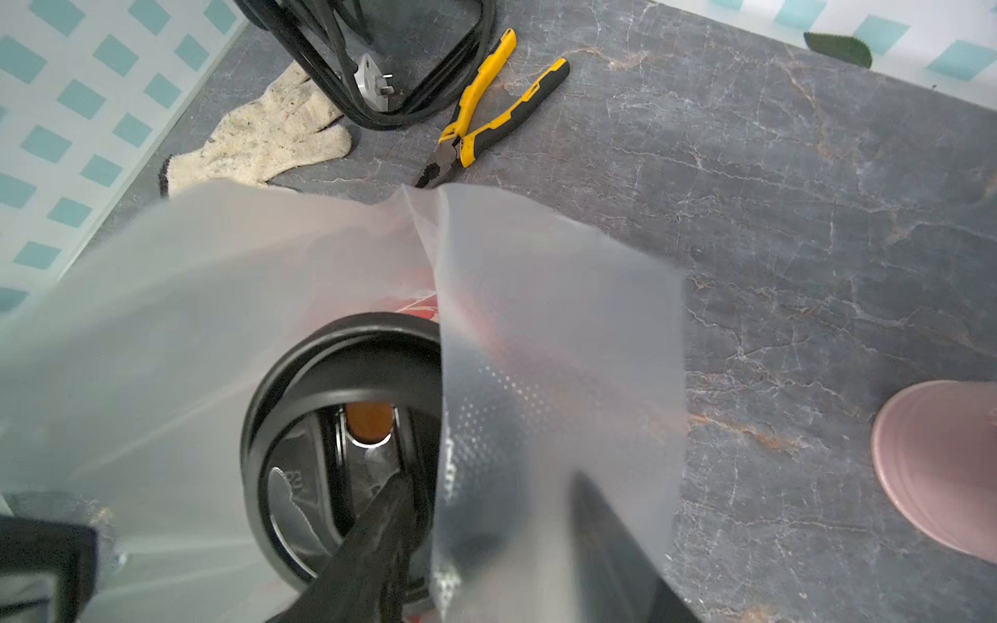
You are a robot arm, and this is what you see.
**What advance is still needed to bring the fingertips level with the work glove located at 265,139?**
33.1 cm more.

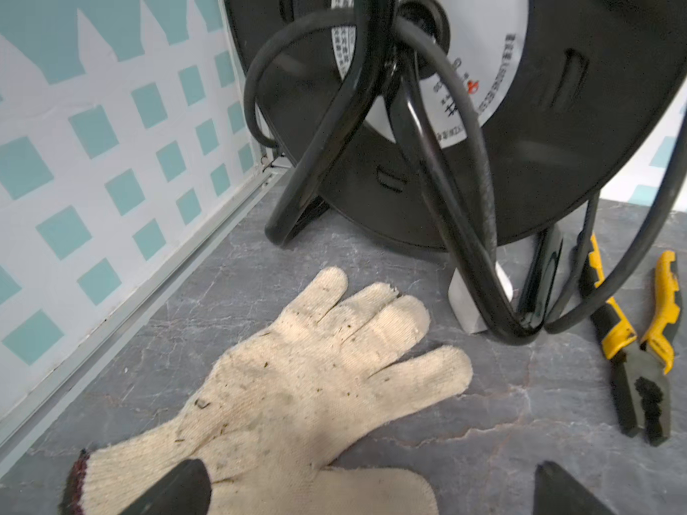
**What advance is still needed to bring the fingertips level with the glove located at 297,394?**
8.8 cm more.

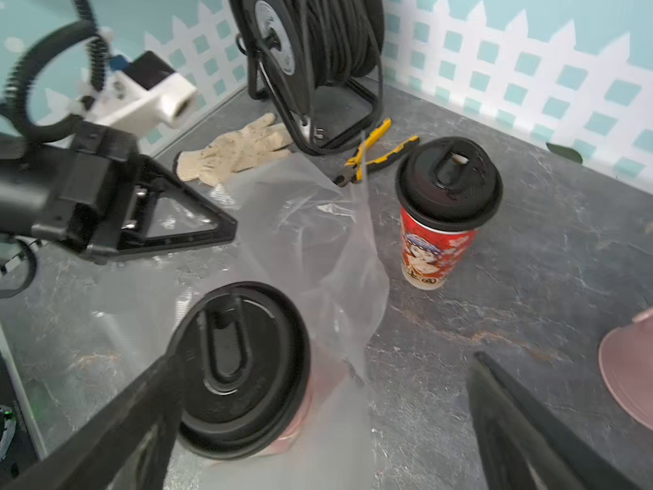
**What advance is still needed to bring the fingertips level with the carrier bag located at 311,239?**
32.6 cm more.

